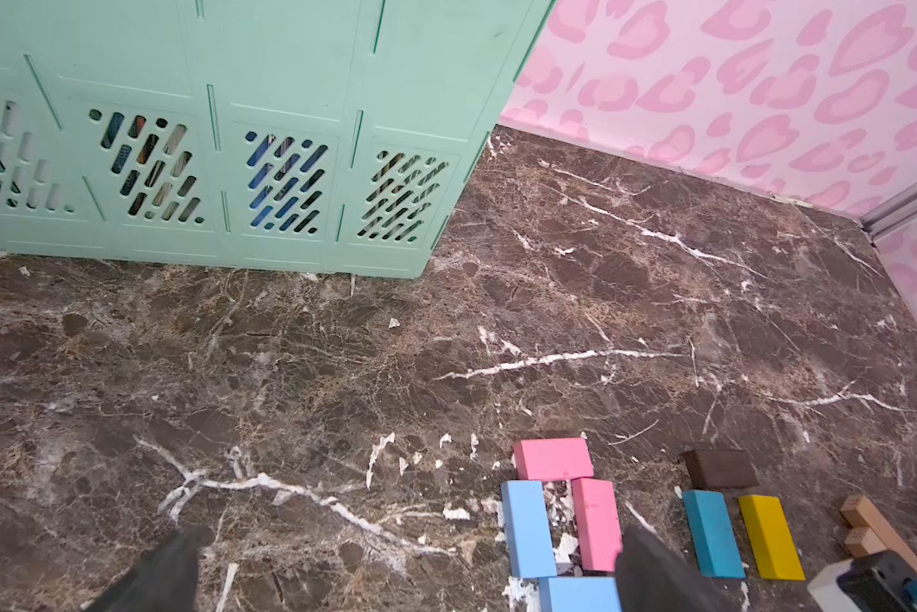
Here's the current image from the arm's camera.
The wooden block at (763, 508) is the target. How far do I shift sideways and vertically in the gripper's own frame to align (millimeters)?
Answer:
306mm right, 227mm down
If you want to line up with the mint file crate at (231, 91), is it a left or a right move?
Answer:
Left
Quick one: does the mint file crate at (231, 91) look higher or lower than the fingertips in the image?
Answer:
Higher
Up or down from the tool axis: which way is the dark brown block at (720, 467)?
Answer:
Down
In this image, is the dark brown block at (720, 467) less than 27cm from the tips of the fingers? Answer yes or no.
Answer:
No
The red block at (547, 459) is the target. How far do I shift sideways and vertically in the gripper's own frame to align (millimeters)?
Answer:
109mm right, 169mm down
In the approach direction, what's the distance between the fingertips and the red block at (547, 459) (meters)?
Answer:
Approximately 0.194m
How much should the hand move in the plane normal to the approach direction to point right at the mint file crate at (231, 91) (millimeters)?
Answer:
95mm left, 78mm up
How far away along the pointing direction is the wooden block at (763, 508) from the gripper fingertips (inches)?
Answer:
Approximately 7.8in
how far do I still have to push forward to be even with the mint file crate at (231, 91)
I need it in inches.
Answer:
Approximately 7.6in
